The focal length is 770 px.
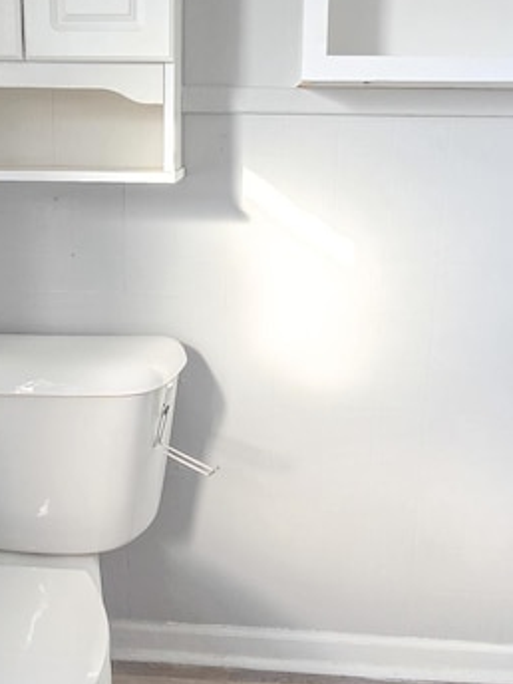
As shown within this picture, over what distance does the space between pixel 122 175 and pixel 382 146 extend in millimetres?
506

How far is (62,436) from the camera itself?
1365 millimetres

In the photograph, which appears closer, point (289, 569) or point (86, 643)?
point (86, 643)

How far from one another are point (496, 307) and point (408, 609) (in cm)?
68

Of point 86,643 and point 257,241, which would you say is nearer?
point 86,643

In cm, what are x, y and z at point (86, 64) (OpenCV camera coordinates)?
(-29, -47, 124)

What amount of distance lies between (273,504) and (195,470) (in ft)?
0.62

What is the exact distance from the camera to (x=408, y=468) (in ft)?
5.41

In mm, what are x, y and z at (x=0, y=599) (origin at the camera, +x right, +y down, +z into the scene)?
(-420, 414, 1263)

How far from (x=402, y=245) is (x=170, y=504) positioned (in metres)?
0.73

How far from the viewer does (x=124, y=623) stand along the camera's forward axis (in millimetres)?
1749

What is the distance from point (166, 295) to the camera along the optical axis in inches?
60.4

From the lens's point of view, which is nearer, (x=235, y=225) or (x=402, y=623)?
(x=235, y=225)

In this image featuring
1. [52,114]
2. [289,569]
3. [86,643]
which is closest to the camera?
[86,643]

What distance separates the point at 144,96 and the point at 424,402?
0.83 m

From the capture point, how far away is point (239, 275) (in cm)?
152

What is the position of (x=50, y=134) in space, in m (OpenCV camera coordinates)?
(-0.40, -0.41, 1.43)

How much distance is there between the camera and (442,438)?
5.36 ft

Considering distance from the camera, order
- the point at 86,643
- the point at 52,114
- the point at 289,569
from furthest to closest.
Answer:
the point at 289,569, the point at 52,114, the point at 86,643

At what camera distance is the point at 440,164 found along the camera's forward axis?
1.46 m

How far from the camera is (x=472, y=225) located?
1.50 meters

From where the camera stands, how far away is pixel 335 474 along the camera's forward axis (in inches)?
65.1

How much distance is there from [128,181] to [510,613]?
1.22 m
